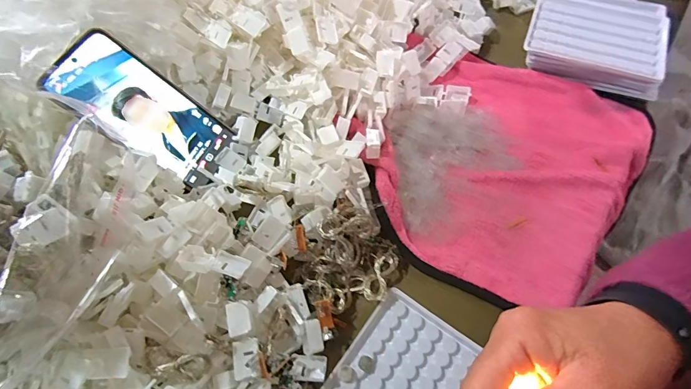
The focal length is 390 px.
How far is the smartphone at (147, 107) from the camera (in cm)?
36.3
